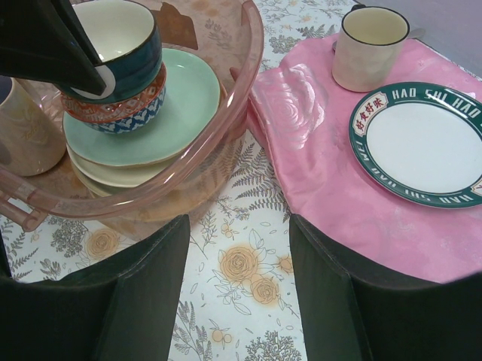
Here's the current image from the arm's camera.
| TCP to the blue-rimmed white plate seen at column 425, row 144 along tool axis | 21.1 cm |
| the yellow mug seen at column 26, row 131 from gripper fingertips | 34.5 cm |
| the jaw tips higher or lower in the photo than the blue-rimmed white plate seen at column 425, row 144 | lower |
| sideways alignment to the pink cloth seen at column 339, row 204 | right 11.7 cm |
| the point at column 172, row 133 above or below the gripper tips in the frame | above |
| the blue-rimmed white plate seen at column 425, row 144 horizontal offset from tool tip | right 24.5 cm |
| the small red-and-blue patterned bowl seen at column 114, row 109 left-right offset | left 12.1 cm |
